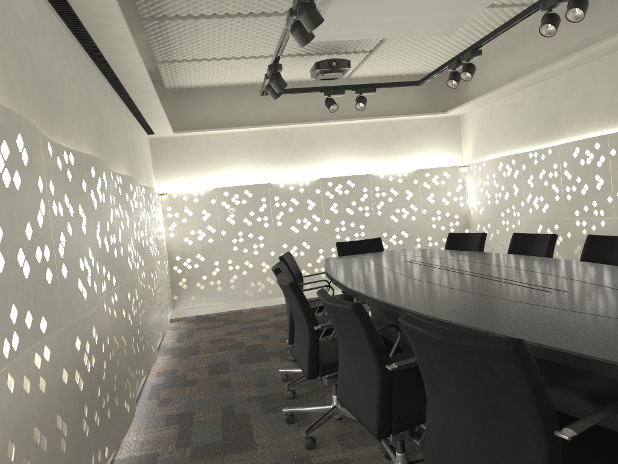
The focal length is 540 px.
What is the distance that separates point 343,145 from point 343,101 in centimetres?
52

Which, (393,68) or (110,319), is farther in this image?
(393,68)

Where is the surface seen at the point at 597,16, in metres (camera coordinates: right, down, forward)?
(2.26, -1.68, 4.19)

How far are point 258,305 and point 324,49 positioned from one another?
115 inches

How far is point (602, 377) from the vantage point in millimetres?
1584

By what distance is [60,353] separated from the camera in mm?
1714

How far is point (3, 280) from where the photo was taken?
1.33 m

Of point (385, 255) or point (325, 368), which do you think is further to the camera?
point (385, 255)

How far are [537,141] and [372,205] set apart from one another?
6.32ft

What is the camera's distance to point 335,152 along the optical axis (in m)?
6.32

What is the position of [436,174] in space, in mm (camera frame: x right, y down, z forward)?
(1523, -688, 6387)

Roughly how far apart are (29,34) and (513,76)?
469 centimetres

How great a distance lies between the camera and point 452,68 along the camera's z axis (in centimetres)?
407

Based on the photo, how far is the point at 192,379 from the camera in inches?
143

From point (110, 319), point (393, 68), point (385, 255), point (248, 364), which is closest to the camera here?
point (110, 319)

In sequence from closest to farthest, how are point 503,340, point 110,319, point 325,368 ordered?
point 503,340 < point 325,368 < point 110,319

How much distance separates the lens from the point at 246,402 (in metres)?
3.07

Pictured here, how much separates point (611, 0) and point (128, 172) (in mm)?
3870

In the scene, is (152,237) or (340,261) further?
(152,237)

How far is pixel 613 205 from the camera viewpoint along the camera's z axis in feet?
13.6

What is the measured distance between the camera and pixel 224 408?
3018 mm

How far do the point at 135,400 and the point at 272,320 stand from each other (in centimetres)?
253

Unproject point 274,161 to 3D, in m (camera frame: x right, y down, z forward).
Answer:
(-0.39, -0.82, 6.19)
